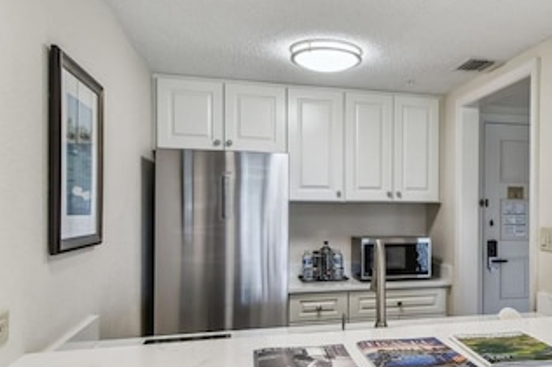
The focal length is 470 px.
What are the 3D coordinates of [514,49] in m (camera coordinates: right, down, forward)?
(1.28, -0.72, 2.34)

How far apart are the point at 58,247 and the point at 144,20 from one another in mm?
1222

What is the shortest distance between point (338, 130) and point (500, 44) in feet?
4.37

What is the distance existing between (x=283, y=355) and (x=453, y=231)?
2.30 metres

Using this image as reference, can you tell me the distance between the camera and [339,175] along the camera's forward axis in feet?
11.0

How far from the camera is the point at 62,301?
1668 mm

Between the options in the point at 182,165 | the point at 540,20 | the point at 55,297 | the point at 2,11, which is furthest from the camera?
the point at 182,165

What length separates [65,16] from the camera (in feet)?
5.81

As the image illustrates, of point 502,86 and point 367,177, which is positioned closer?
point 502,86

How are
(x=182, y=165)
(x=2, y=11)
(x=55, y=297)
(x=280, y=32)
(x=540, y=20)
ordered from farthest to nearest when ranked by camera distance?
1. (x=182, y=165)
2. (x=280, y=32)
3. (x=540, y=20)
4. (x=55, y=297)
5. (x=2, y=11)

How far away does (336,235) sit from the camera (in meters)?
3.71

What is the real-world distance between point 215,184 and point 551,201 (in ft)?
6.10

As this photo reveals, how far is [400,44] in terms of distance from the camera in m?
2.41

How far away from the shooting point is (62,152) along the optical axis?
1.62 metres

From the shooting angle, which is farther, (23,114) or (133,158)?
(133,158)

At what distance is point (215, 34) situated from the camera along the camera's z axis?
248 centimetres

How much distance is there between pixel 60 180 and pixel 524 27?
1.97 m

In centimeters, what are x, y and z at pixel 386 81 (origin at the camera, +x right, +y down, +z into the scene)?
(77, -69, 314)

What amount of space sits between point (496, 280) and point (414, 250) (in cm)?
77

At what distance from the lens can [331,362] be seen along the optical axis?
1117 mm

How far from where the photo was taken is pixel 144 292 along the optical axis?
296cm

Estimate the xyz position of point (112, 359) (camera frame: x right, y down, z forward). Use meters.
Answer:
(-0.39, 0.45, 1.30)
